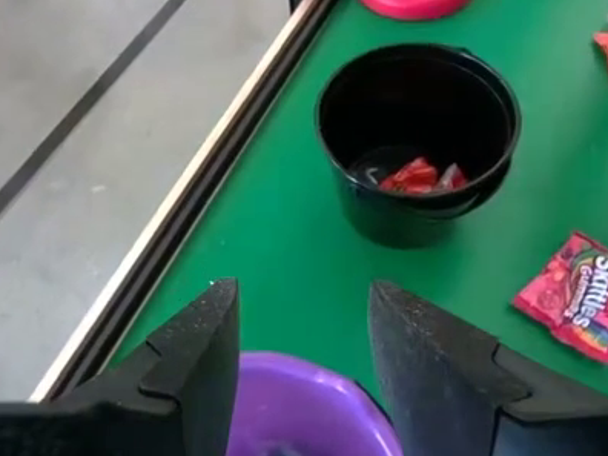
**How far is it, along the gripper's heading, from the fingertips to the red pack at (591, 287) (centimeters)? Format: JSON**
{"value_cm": 24.0}

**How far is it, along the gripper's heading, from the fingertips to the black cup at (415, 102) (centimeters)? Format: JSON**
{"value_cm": 35.1}

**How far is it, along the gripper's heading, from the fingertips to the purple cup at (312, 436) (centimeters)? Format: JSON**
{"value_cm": 16.2}

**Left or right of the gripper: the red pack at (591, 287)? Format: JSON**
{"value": "right"}

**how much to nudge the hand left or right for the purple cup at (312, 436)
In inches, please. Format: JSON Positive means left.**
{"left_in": -0.9}

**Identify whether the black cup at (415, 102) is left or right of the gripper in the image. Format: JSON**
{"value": "right"}

